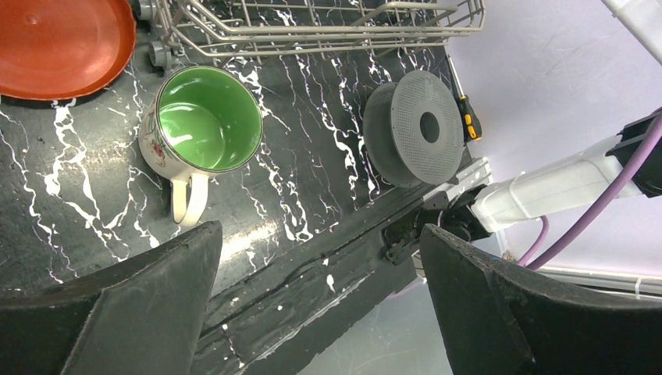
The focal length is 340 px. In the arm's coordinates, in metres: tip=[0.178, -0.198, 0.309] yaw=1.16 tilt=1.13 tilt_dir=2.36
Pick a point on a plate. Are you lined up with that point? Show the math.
Plate: at (62, 43)
Spot straight below the gripper: (165, 232)
Error right in the picture: about -0.110 m
Error up in the picture: about 0.189 m
Picture right, in the arm's axes = (cos(yaw), sin(yaw)) = (cos(1.16), sin(1.16)) = (0.399, 0.917)
Picture up, in the arm's axes = (-sin(yaw), cos(yaw)) = (-0.917, 0.399)
Move = error right * picture right + error up * picture up = -0.110 * (0.399, 0.917) + 0.189 * (-0.917, 0.399) = (-0.217, -0.025) m
New position = tip + move = (0.178, -0.198) + (-0.217, -0.025) = (-0.039, -0.223) m
Length of the move = sqrt((-0.217)^2 + (-0.025)^2) = 0.218 m
Lined up (within 0.02 m)? 0.218 >= 0.02, so no
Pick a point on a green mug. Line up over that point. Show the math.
Green mug: at (209, 121)
Spot straight below the gripper: (165, 232)
Error right in the picture: about 0.038 m
Error up in the picture: about 0.133 m
Picture right, in the arm's axes = (cos(yaw), sin(yaw)) = (cos(1.16), sin(1.16)) = (0.399, 0.917)
Picture up, in the arm's axes = (-sin(yaw), cos(yaw)) = (-0.917, 0.399)
Move = error right * picture right + error up * picture up = 0.038 * (0.399, 0.917) + 0.133 * (-0.917, 0.399) = (-0.107, 0.088) m
New position = tip + move = (0.178, -0.198) + (-0.107, 0.088) = (0.071, -0.110) m
Length of the move = sqrt((-0.107)^2 + 0.088^2) = 0.139 m
Lined up before moving (within 0.02 m)? 0.139 >= 0.02, so no
